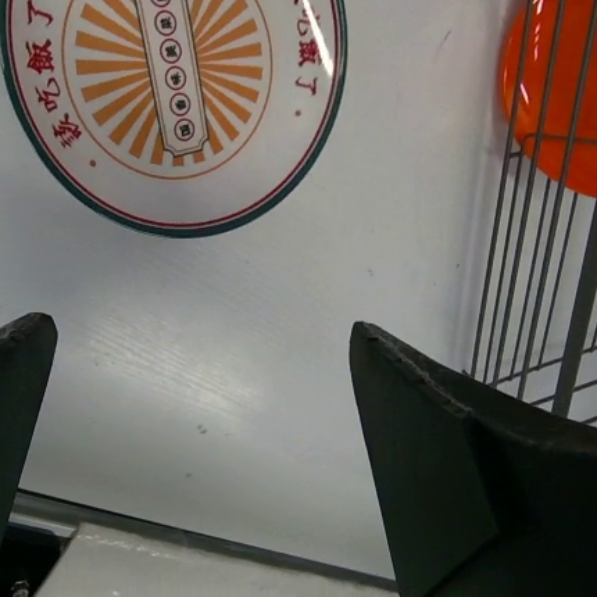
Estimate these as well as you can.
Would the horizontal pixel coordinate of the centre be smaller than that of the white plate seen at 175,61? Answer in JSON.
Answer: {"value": "no"}
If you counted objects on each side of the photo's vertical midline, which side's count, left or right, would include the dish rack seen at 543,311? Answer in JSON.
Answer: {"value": "right"}
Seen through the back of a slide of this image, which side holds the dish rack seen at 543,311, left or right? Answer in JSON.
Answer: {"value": "left"}
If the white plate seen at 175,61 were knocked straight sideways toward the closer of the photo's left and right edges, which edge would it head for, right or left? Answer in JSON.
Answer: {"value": "left"}
